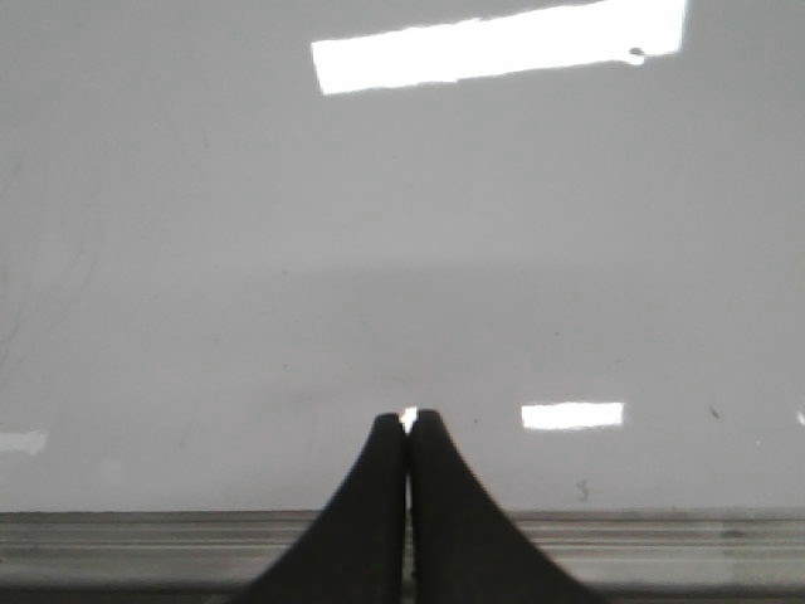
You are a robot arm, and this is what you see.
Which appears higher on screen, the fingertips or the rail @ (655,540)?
The fingertips.
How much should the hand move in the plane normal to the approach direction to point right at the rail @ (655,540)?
Right: 6.4 cm, down: 4.7 cm.
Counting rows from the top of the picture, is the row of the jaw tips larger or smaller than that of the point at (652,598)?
Smaller.
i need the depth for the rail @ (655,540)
About 16.2 cm.
